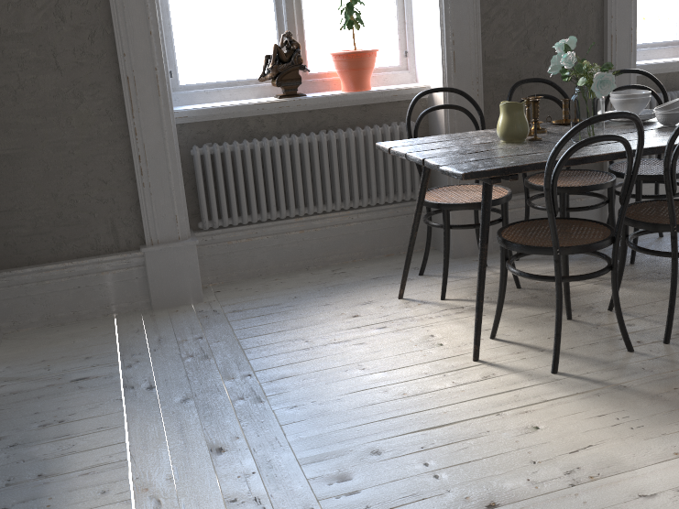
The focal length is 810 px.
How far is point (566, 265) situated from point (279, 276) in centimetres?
161

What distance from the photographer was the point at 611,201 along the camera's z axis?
3.86 m

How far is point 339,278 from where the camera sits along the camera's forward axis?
4.12 m

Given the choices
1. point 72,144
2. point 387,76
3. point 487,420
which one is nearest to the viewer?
point 487,420

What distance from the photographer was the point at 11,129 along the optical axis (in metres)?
3.59

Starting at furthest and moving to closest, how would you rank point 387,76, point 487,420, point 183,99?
point 387,76 > point 183,99 > point 487,420

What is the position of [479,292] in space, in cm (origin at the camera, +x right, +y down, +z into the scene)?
(52, 14, 299)

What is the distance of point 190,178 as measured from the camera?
4.07 metres

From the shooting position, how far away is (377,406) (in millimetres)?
2745

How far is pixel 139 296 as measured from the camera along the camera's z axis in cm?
391

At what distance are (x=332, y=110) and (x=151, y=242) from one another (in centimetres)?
114

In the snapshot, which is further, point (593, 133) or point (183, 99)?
point (183, 99)

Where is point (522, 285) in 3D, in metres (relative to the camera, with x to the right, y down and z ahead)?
(0.87, 0.14, 3.80)

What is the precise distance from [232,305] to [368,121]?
3.98ft

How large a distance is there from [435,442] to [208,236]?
2014mm

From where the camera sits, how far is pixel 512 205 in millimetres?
4334

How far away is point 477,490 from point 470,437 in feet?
0.97

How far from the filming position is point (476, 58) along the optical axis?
4.08 m

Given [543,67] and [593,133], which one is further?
[543,67]

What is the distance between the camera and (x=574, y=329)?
323cm

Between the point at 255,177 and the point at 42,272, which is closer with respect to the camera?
the point at 42,272

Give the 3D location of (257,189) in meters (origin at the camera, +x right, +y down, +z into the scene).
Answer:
(-0.41, -0.33, 4.15)

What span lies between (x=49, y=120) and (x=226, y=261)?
111cm
